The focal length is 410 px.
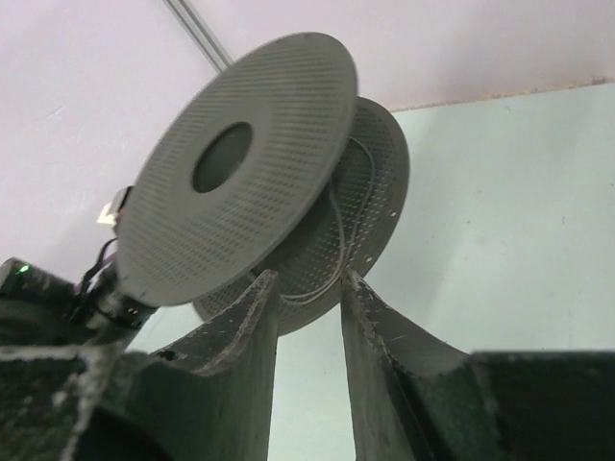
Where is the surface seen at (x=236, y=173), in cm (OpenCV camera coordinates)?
(-4.0, -3.3, 23.6)

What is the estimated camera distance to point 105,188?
2.505 ft

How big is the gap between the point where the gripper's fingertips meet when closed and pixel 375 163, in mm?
131

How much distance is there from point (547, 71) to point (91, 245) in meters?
0.80

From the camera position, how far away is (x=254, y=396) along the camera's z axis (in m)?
0.08

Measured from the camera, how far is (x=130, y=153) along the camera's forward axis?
792mm

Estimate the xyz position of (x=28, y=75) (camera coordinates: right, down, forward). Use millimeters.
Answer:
(-446, -248, 658)

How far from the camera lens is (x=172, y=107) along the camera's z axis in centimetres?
85.2

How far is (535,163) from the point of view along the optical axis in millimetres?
523

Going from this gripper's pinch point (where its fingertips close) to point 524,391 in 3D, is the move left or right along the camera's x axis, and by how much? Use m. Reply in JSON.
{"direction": "right", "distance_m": 0.017}

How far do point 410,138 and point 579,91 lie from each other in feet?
0.80

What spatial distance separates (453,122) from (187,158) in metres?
0.51

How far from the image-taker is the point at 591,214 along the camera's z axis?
44.2 centimetres

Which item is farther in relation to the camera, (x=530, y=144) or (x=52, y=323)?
(x=530, y=144)

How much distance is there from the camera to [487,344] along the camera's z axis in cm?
41.3

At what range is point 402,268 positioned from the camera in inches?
20.94

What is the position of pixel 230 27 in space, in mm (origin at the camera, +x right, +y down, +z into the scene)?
(-156, -409, 830)

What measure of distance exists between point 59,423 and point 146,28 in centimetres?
91.5

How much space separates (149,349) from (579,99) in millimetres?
760

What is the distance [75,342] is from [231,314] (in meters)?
0.30

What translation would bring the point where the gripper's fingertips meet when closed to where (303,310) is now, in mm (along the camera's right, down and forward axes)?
(-3, 29, 94)

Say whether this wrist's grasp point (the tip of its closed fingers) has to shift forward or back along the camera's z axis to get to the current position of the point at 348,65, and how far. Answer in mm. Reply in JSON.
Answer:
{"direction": "forward", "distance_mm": 71}

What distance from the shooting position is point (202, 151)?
27.8 cm

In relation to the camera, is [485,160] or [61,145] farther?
[61,145]

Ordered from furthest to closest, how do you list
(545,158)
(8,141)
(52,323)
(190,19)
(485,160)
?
1. (190,19)
2. (8,141)
3. (485,160)
4. (545,158)
5. (52,323)

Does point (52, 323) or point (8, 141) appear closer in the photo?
point (52, 323)

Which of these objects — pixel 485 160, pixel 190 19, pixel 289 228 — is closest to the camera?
pixel 289 228
